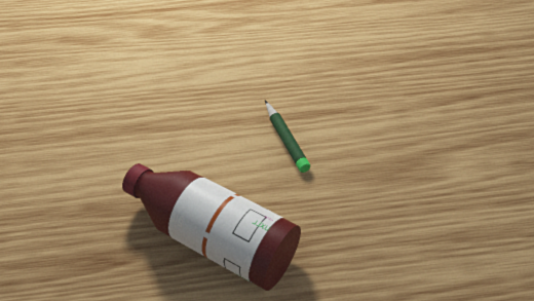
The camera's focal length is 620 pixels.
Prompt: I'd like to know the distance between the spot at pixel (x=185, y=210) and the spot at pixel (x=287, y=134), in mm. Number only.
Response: 153

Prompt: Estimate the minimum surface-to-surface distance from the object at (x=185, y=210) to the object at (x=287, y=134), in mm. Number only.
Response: 74

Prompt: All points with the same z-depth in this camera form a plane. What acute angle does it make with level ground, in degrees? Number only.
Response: 38

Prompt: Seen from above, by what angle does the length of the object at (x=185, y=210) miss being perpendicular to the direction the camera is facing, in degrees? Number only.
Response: 32

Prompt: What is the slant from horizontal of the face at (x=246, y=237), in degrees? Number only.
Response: 23

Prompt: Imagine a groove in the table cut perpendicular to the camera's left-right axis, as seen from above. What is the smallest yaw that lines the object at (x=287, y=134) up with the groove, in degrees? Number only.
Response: 21

